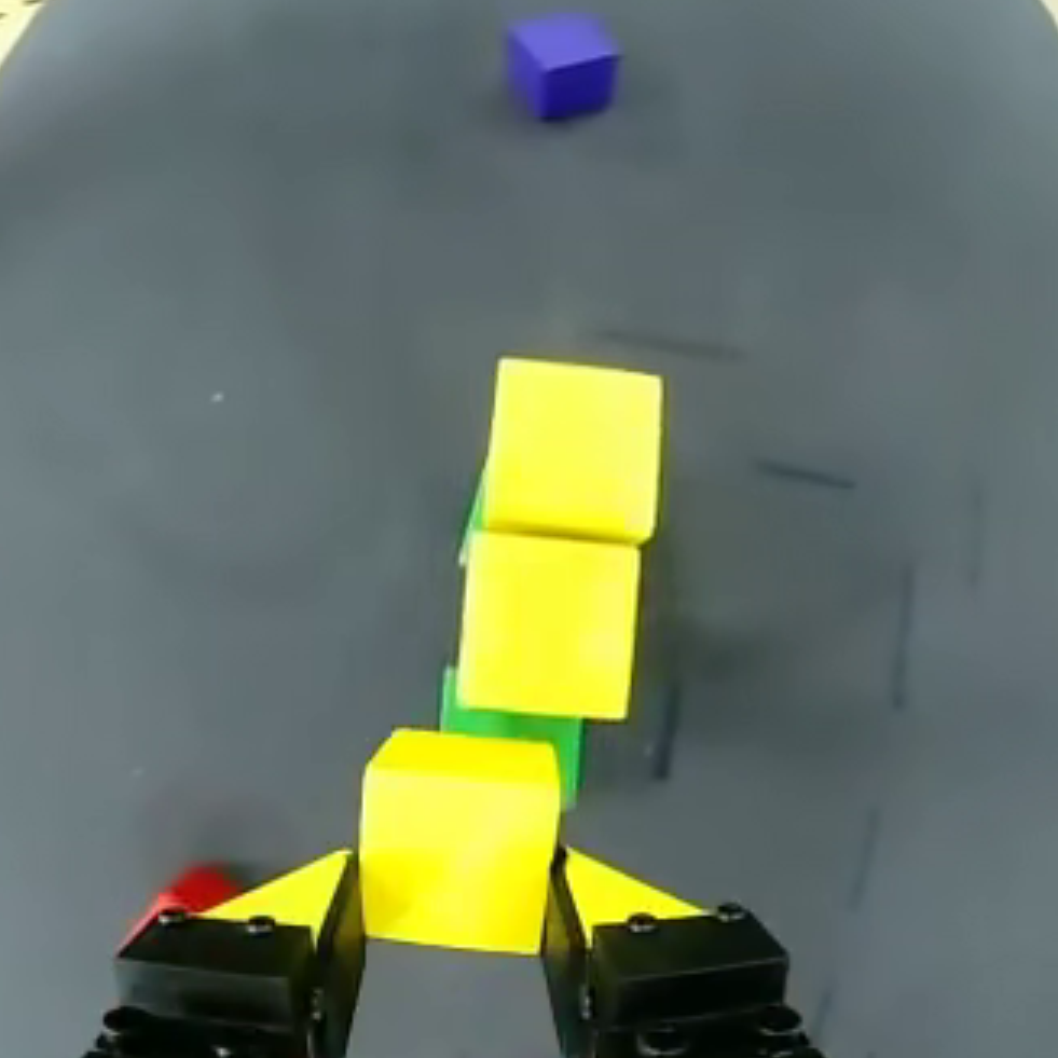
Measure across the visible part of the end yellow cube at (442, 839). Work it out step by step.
True size ≈ 3.0 cm
Endpoints: (362, 832), (555, 850)
Size in pixels = √((555 - 362)² + (850 - 832)²) = 194 px
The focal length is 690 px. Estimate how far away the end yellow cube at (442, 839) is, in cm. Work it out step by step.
Depth = focal length · true size / size in pixels = 690 · 3.0 / 194 = 10.7 cm
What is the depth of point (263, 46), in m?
0.22
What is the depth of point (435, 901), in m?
0.10
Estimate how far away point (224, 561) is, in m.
0.21
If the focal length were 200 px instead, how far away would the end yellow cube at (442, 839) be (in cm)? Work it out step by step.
Depth = focal length · true size / size in pixels = 200 · 3.0 / 194 = 3.1 cm
